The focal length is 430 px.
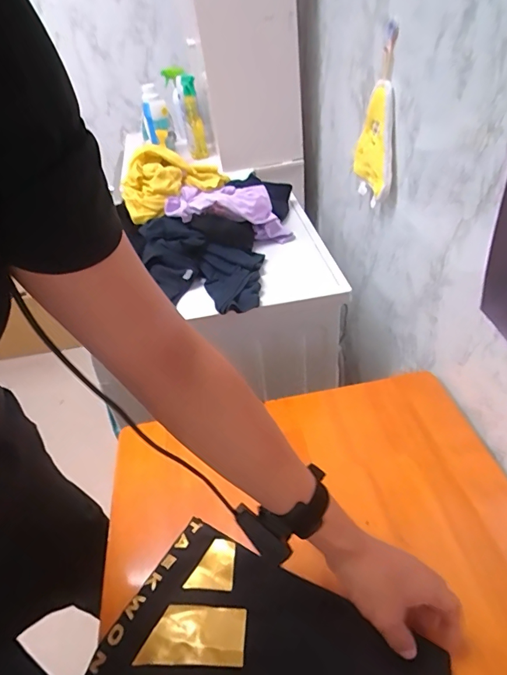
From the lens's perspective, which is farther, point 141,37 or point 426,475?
point 141,37

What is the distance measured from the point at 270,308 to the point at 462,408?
39.0cm

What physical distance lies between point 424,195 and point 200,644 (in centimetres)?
73.8

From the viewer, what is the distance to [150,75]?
1.604m

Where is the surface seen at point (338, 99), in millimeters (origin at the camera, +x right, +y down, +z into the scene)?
(203, -567, 1023)

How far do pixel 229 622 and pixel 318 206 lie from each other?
1.111 metres

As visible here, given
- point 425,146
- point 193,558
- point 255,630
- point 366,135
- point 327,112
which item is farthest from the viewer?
point 327,112

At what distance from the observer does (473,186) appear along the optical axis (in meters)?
0.614

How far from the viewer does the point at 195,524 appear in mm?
606

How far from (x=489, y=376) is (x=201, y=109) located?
119.9 cm

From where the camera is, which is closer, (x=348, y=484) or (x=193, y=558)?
(x=193, y=558)

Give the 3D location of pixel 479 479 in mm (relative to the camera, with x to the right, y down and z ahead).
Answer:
(330, 208, 628)

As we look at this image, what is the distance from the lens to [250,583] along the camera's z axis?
555 mm

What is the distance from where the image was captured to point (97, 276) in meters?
0.292

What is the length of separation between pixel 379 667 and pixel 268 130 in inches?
45.02

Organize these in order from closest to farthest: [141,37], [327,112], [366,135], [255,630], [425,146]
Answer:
[255,630] → [425,146] → [366,135] → [327,112] → [141,37]

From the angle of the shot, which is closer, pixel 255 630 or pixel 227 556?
pixel 255 630

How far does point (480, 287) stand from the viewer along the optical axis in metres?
0.663

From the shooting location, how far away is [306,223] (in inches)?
43.54

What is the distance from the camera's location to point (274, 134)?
3.867 feet

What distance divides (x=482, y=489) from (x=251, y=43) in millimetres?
1049

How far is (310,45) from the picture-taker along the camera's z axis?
1084 mm

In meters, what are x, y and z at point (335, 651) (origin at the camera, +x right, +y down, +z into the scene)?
(0.092, 0.352, 0.482)
